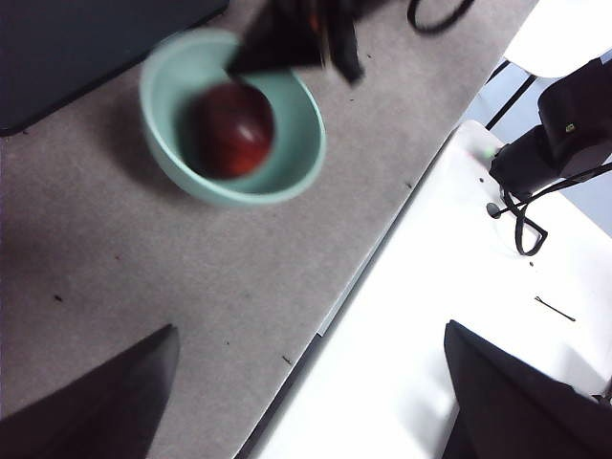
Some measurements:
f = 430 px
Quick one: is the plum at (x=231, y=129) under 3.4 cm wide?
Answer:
nope
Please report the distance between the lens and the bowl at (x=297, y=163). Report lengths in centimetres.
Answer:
around 34.3 cm
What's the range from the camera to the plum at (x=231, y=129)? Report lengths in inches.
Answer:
around 11.8 in
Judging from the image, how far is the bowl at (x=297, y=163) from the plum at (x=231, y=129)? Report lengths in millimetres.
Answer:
around 63 mm
